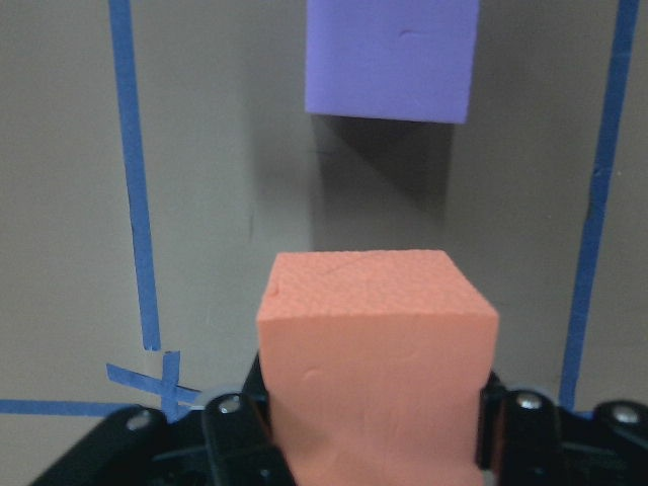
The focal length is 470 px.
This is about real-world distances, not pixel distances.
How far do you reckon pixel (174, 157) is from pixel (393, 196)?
roughly 11.3 cm
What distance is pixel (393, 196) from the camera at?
roughly 24.6 cm
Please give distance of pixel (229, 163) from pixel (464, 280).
roughly 14.6 cm
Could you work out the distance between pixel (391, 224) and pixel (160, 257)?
roughly 12.4 cm
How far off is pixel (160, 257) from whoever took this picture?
roughly 25.4 cm
